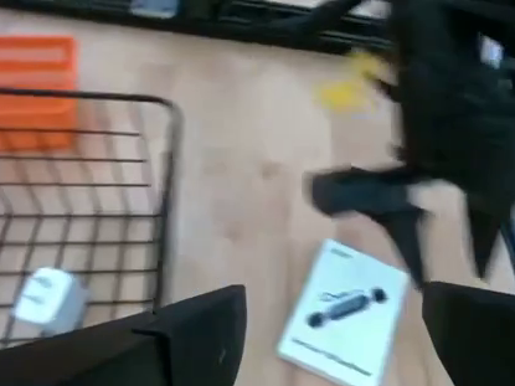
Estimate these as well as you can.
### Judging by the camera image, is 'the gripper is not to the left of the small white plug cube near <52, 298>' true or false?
true

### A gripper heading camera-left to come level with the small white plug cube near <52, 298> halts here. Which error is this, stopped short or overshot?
stopped short

